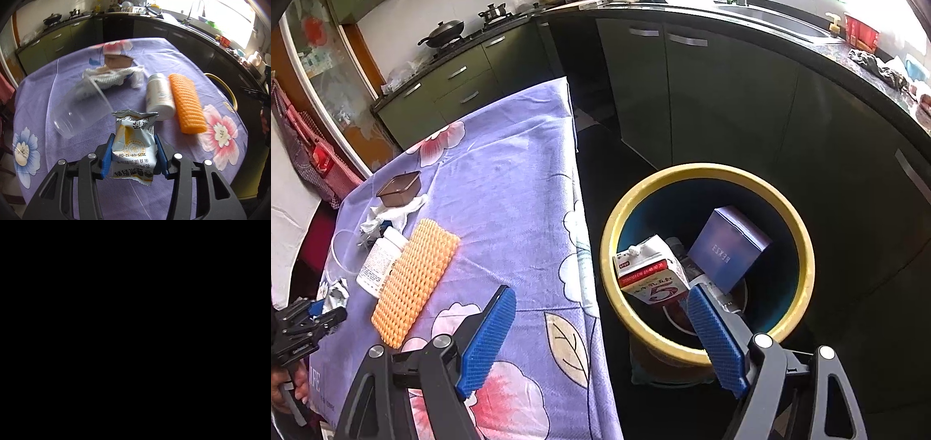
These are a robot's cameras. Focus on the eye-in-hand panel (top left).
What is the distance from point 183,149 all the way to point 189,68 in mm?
282

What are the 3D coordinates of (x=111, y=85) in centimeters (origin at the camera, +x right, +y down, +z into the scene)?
(-4.6, -5.1, 19.8)

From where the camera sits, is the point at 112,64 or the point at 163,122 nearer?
the point at 163,122

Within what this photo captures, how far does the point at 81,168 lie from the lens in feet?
0.194

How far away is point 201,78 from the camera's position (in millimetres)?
280

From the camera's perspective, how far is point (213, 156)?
14.7 centimetres

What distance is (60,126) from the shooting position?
0.398 feet

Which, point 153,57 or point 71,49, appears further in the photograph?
point 71,49

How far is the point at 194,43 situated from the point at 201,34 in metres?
0.119

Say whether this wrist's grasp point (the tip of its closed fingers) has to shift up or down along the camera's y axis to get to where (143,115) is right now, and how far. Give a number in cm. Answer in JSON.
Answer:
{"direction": "up", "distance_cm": 3.0}

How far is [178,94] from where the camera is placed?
0.615ft

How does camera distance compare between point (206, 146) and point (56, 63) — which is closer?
point (206, 146)

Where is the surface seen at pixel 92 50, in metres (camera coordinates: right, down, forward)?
(-0.142, -0.203, 0.286)

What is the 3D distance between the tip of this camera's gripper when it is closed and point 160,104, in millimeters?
60

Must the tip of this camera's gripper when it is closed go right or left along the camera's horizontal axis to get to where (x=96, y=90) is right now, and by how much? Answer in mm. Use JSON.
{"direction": "left", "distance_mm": 47}

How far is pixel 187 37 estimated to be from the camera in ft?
1.851

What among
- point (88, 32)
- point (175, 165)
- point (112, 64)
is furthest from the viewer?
point (88, 32)

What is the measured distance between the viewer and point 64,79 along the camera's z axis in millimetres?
227

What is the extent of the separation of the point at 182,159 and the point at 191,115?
110 millimetres

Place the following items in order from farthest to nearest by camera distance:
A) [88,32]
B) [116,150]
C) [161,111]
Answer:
[88,32] → [161,111] → [116,150]

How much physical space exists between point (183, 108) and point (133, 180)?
142mm

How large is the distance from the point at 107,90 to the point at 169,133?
152 millimetres

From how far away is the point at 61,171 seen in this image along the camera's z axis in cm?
5.3

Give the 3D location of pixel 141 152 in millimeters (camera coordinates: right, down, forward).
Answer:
(7, 40, 95)

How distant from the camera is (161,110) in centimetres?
15.3

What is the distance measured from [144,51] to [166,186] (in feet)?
1.265

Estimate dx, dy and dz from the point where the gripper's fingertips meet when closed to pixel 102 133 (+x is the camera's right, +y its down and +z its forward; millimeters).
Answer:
(-52, 2, 32)
